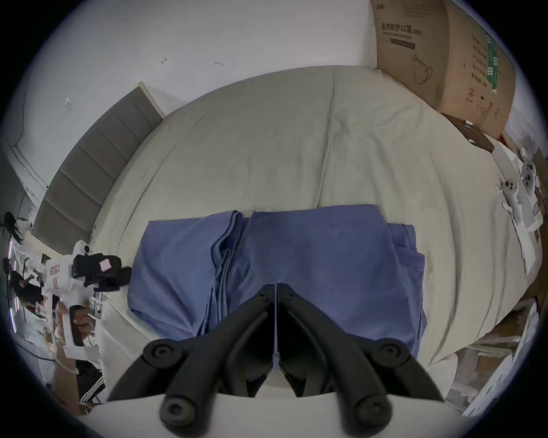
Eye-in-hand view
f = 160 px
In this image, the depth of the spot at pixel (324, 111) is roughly 326mm.
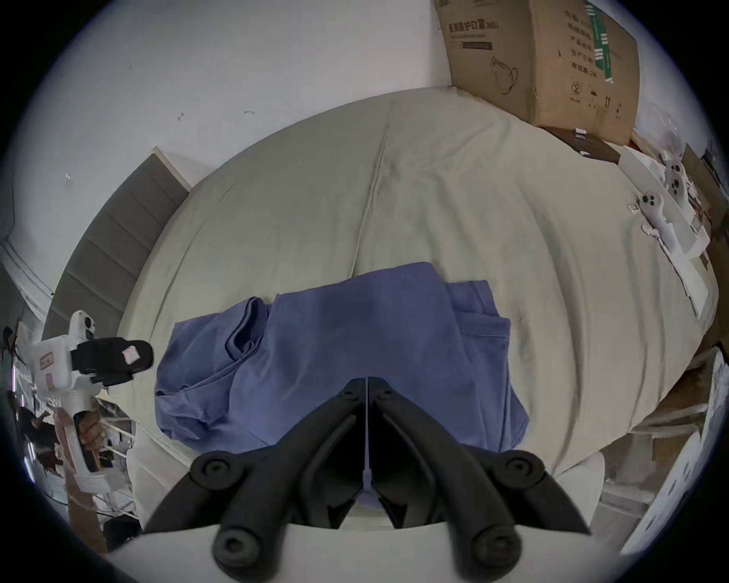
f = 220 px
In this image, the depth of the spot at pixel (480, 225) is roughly 216mm.
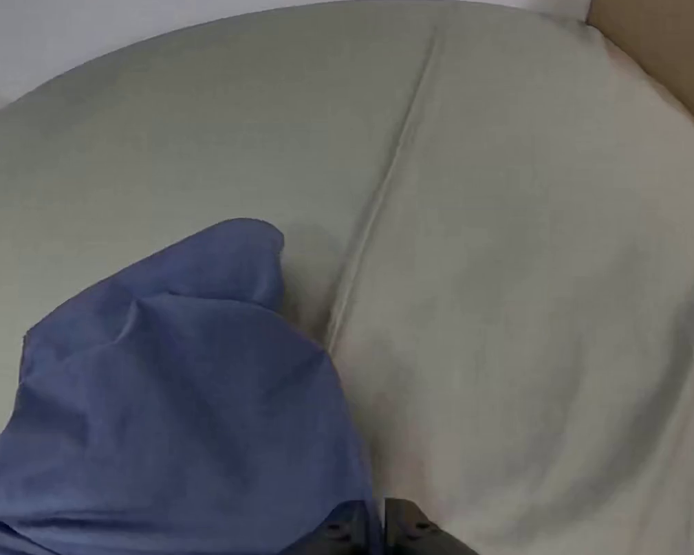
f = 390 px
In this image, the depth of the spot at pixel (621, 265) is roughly 178mm.
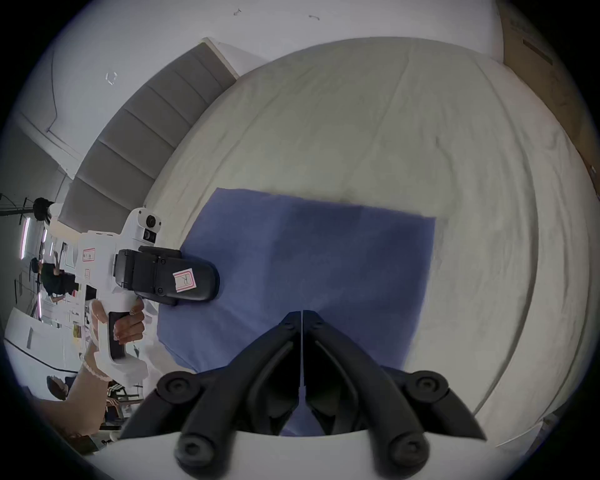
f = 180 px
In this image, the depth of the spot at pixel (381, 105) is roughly 195mm.
